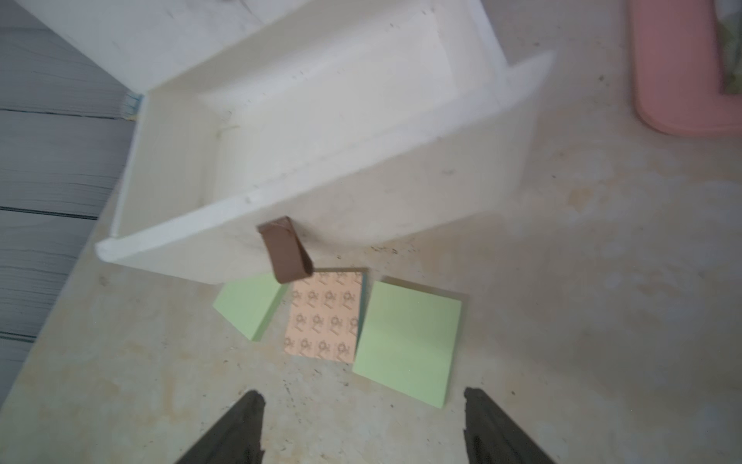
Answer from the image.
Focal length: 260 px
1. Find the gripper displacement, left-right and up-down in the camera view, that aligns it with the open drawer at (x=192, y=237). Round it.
10 centimetres left, 3 centimetres up
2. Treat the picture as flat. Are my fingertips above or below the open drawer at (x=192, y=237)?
below
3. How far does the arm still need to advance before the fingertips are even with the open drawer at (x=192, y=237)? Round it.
~6 centimetres
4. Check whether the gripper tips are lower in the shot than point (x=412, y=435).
no
